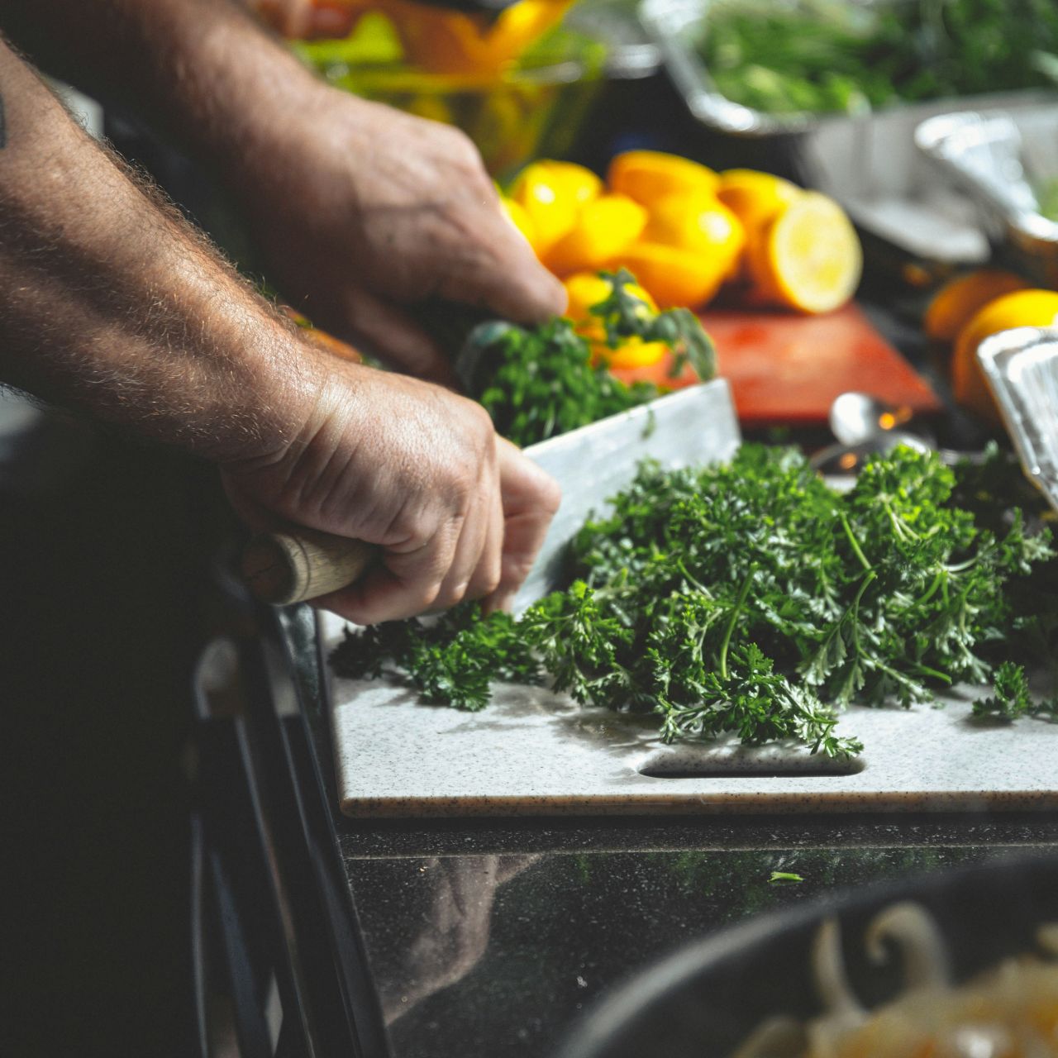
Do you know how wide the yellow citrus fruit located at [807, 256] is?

72 mm wide.

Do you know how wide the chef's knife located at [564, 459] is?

63 mm wide.

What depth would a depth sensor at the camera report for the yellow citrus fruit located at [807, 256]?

I'd estimate 1188 mm.

